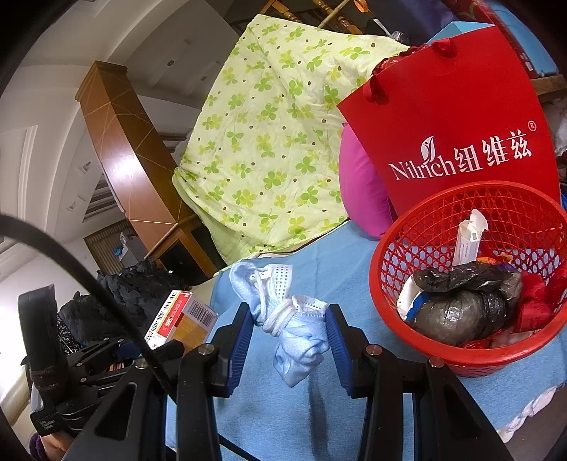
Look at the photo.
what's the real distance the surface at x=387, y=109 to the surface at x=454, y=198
15.9 centimeters
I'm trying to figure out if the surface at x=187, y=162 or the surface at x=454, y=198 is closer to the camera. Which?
the surface at x=454, y=198
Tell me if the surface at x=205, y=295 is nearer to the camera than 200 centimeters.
yep
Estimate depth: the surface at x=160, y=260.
129.9 centimeters
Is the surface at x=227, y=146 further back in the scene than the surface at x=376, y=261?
yep
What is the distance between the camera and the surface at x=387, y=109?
24.4 centimeters
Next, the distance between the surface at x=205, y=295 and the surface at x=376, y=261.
98.1 centimeters
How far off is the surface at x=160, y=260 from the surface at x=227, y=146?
85.9 centimeters
